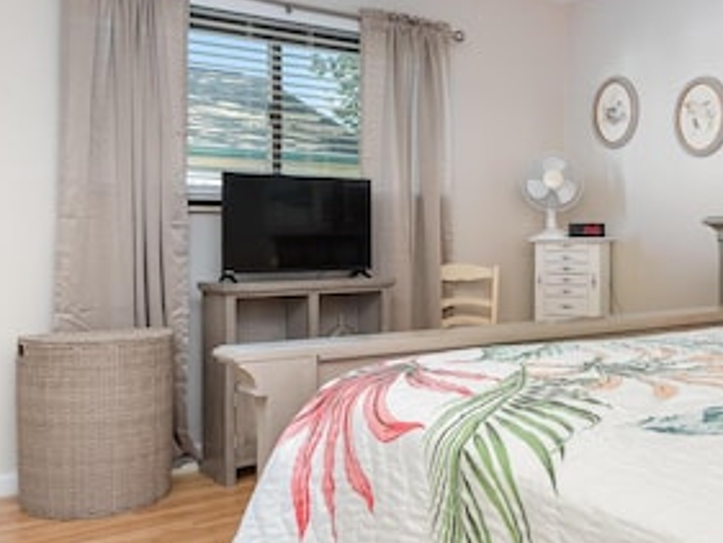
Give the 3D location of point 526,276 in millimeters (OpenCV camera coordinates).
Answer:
(1050, 29, 4988)

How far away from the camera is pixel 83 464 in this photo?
10.4 ft

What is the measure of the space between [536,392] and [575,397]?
0.22 ft

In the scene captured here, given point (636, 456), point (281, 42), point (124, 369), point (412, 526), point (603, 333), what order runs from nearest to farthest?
1. point (636, 456)
2. point (412, 526)
3. point (603, 333)
4. point (124, 369)
5. point (281, 42)

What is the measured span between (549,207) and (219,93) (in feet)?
6.56

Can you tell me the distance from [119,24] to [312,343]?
2.34 meters

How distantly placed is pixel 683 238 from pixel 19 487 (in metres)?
3.37

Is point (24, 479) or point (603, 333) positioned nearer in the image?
point (603, 333)

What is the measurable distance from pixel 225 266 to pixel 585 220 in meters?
2.35

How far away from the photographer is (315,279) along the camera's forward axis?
4054 millimetres

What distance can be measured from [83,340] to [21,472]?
1.77ft

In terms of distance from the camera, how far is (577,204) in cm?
499

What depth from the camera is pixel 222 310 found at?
3655mm

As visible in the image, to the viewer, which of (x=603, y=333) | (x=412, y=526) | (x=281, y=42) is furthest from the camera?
(x=281, y=42)

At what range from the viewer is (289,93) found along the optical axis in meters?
4.15

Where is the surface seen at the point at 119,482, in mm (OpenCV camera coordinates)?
(-860, 763, 3192)

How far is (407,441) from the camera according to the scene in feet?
3.83

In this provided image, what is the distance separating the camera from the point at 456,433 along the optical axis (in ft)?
3.59

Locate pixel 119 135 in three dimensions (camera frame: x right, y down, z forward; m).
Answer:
(-1.01, -0.59, 3.61)

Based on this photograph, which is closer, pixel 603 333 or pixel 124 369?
pixel 603 333

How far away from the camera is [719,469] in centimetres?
83

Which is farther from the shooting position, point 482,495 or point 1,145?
point 1,145

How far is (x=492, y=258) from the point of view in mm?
4823
